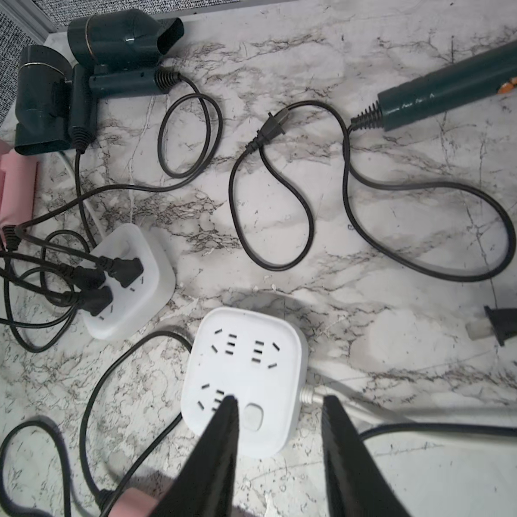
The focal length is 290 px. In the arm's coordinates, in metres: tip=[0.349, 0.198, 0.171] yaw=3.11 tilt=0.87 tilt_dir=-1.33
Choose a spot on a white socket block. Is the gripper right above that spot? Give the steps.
White socket block: at (249, 354)
Spot straight below the gripper: (340, 389)
Offset right in the picture: about -0.069 m
Offset up in the picture: about 0.025 m
Picture right, in the arm's axes = (cos(yaw), sin(yaw)) = (cos(3.11), sin(3.11)) = (-1.000, 0.032)
Picture up, in the arm's axes = (-sin(yaw), cos(yaw)) = (-0.032, -1.000)
Move = offset right * picture right + offset up * picture up = -0.069 * (-1.000, 0.032) + 0.025 * (-0.032, -1.000) = (0.068, -0.027) m
Goal = tip + move = (0.349, 0.198) + (0.068, -0.027) = (0.417, 0.171) m
Distance to move = sqrt(0.068^2 + (-0.027)^2) = 0.073 m
Lined up (within 0.02 m)? 0.073 >= 0.02, so no
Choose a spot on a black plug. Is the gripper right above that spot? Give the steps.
Black plug: at (272, 130)
Spot straight below the gripper: (340, 389)
Offset right in the picture: about -0.054 m
Offset up in the picture: about 0.240 m
Picture right, in the arm's axes = (cos(yaw), sin(yaw)) = (cos(3.11), sin(3.11)) = (-1.000, 0.032)
Picture up, in the arm's axes = (-sin(yaw), cos(yaw)) = (-0.032, -1.000)
Move = offset right * picture right + offset up * picture up = -0.054 * (-1.000, 0.032) + 0.240 * (-0.032, -1.000) = (0.046, -0.242) m
Goal = tip + move = (0.349, 0.198) + (0.046, -0.242) = (0.395, -0.044) m
Distance to move = sqrt(0.046^2 + (-0.242)^2) = 0.246 m
Lined up (within 0.02 m)? 0.246 >= 0.02, so no
